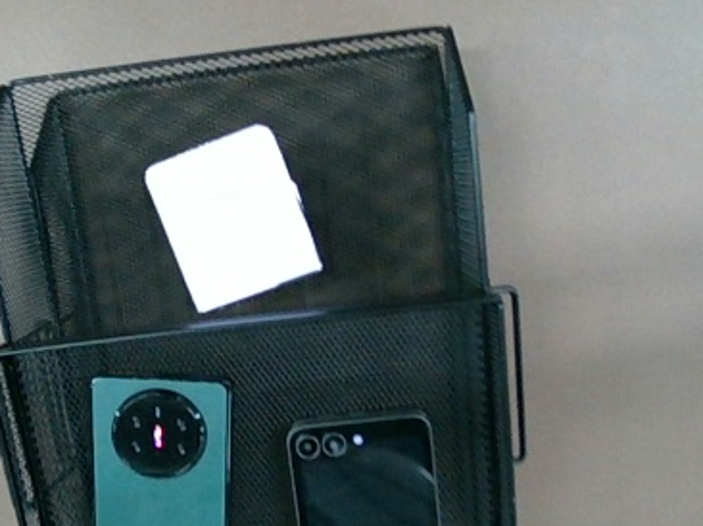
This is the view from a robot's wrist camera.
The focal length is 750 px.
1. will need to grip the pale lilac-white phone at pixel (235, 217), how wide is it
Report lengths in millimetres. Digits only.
75
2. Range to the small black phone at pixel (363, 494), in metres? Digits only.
0.375
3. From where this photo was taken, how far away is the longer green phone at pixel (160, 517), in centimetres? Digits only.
38.4
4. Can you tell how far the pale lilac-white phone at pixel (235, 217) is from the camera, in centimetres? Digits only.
39.9
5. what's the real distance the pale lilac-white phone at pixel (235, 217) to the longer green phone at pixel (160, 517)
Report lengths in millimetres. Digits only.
162
